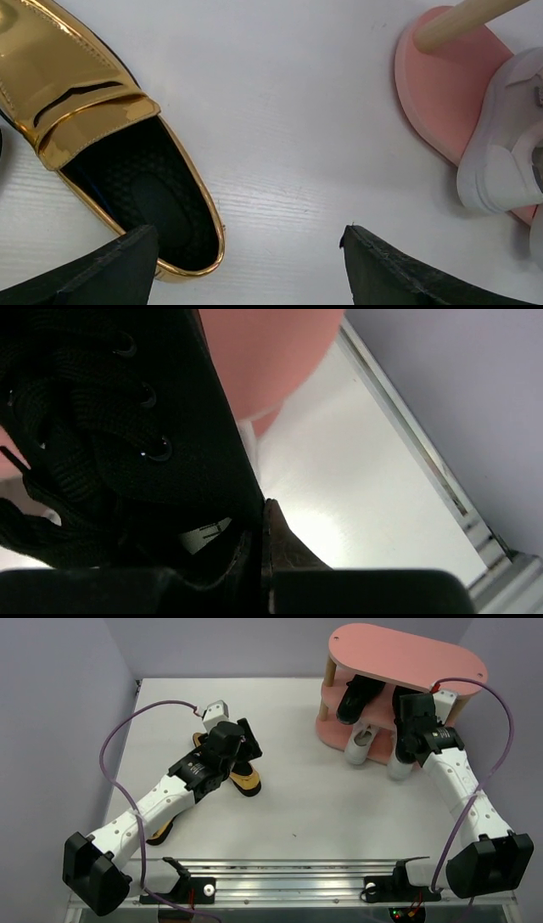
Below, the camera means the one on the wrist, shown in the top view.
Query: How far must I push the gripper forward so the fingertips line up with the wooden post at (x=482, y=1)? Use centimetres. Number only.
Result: 27.1
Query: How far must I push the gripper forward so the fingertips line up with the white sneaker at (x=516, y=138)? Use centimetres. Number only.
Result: 20.9
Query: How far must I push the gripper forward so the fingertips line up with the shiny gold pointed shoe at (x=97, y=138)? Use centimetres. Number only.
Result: 8.8
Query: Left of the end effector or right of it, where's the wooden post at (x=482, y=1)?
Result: right
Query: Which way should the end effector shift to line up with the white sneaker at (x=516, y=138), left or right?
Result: right
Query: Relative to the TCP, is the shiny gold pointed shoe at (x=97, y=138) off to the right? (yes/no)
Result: no
